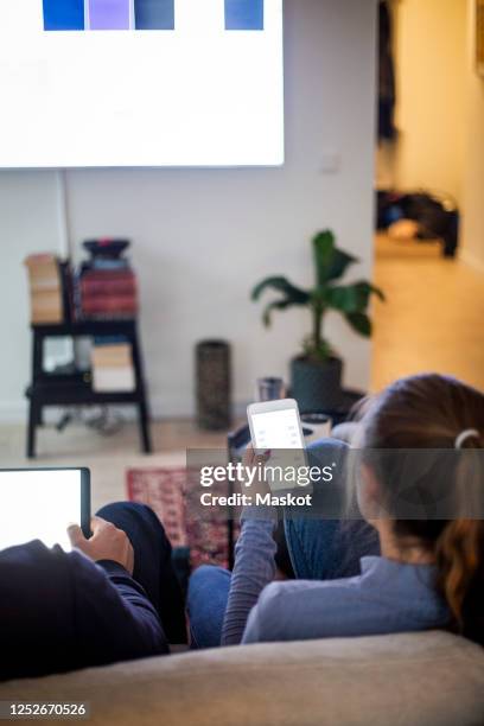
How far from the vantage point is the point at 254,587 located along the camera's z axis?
148 cm

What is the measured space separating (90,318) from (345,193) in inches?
44.3

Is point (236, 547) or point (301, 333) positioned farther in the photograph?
point (301, 333)

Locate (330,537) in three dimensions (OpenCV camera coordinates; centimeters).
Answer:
(15, 29, 172)

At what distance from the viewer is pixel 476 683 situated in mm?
1204

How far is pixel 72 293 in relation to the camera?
373 cm

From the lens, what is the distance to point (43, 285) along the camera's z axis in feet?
12.0

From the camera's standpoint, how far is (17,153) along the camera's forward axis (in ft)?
11.5

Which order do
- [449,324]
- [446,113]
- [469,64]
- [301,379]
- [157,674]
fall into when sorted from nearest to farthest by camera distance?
[157,674], [301,379], [449,324], [469,64], [446,113]

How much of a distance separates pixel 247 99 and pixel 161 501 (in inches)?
54.9

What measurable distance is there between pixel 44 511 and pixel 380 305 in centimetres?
456

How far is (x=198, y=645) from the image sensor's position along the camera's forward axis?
5.81 ft

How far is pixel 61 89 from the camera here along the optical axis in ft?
11.3

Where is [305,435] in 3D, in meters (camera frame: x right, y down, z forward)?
(0.14, 0.16, 2.31)

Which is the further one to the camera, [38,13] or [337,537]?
[38,13]

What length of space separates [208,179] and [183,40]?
0.68m

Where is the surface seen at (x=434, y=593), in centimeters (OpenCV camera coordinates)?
(24, 29, 127)

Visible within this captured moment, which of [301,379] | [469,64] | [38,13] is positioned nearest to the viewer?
[38,13]

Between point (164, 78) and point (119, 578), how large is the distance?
7.60ft

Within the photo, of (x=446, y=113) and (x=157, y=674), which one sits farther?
(x=446, y=113)

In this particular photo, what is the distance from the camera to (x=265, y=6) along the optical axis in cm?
335

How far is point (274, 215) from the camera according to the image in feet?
13.3

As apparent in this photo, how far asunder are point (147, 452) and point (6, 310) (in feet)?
2.75
